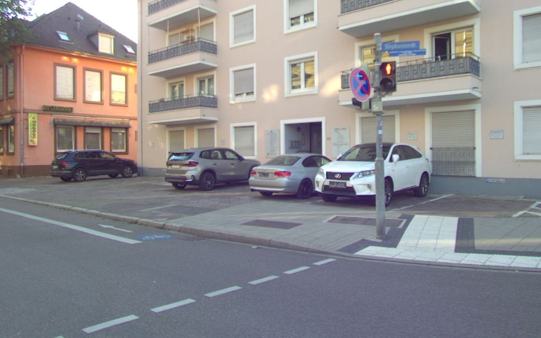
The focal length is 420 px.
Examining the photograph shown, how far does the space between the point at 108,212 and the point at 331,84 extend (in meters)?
9.71

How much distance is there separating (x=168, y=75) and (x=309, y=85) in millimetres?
8032

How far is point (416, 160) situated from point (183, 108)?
1233 centimetres

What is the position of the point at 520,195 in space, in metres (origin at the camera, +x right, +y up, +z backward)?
(7.42, -0.76, -12.79)

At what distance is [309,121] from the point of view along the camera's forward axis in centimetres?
1756

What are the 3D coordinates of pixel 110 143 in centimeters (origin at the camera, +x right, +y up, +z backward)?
(-1185, 181, -3095)

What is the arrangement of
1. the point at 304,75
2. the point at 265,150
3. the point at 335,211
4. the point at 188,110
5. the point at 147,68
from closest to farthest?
the point at 335,211 → the point at 304,75 → the point at 265,150 → the point at 188,110 → the point at 147,68

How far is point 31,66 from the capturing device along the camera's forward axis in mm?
26491

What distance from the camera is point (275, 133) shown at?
61.6 ft

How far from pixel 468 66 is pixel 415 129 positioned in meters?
2.93

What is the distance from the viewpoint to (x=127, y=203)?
13476mm

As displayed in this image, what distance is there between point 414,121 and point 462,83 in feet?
7.88

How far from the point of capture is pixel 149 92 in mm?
24901

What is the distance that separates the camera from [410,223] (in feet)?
28.7

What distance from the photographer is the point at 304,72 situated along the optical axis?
58.7 feet

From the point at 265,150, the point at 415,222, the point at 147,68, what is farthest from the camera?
the point at 147,68

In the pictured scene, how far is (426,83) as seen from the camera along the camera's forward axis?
13.1 meters

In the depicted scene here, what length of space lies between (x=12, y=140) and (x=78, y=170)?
8.57 m

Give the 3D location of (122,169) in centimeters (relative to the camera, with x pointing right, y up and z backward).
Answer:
(-851, -3, -2396)

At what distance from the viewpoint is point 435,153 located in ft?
47.3

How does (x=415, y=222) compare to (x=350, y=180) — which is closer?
(x=415, y=222)

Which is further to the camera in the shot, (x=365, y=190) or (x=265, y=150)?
(x=265, y=150)
